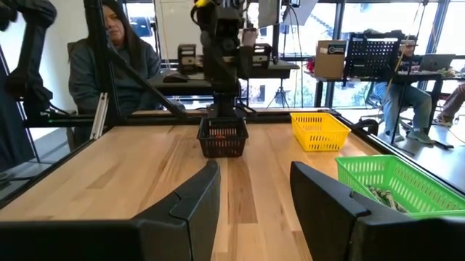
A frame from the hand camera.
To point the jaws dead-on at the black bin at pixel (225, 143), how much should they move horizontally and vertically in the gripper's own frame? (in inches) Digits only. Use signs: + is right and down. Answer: [-1.4, 6.1]
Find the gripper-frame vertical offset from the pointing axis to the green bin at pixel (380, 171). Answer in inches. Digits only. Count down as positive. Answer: 6.2
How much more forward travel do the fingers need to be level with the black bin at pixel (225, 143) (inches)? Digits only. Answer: 15.0
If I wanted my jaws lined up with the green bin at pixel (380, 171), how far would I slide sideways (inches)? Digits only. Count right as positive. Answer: 9.6
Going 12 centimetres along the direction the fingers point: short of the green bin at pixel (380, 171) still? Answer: Yes
